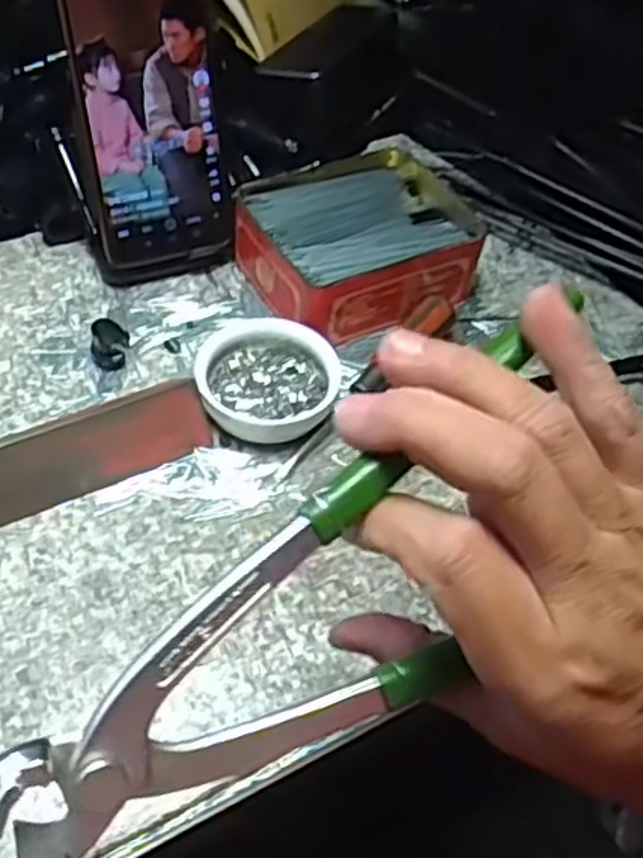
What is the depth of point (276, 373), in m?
0.419
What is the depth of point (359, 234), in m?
0.476
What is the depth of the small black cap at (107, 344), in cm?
45.1
